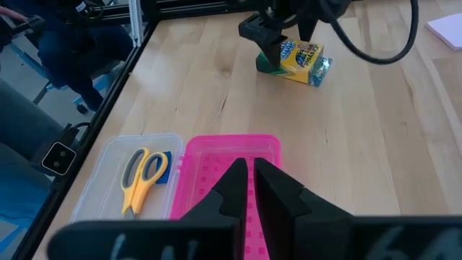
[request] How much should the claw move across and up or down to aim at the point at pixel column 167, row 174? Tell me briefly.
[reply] Shift it 4.1 in left and 5.2 in down.
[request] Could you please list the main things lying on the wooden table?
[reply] Scissors, clear tray, pink basket, yellow packet
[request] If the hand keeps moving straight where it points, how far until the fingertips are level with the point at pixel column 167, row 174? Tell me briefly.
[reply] Around 8.2 in forward.
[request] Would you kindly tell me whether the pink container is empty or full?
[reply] Empty
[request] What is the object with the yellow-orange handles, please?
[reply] A pair of scissors
